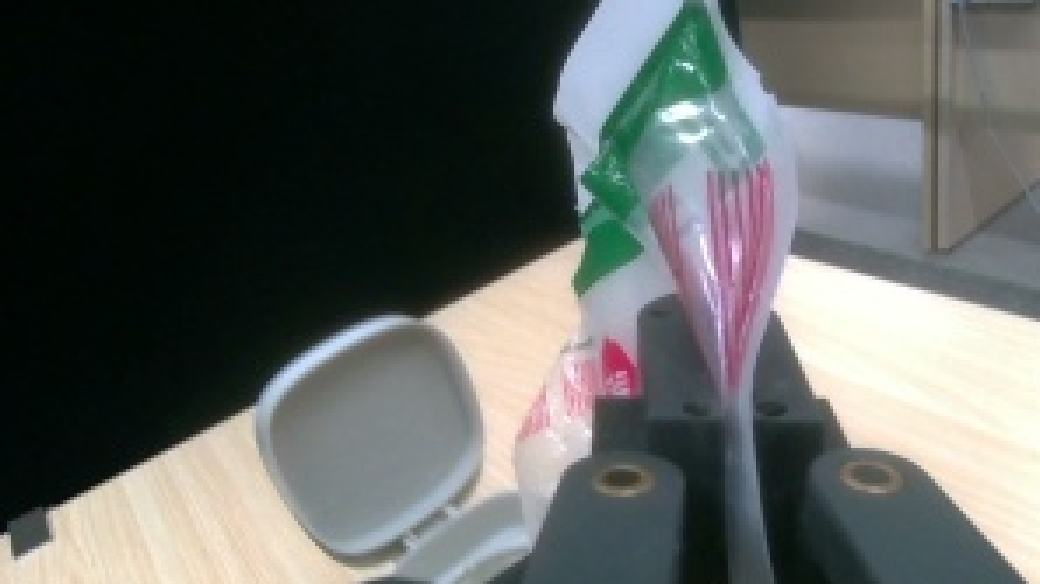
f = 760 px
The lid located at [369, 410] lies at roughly 264 mm from the camera.
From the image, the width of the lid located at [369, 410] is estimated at 74 mm.
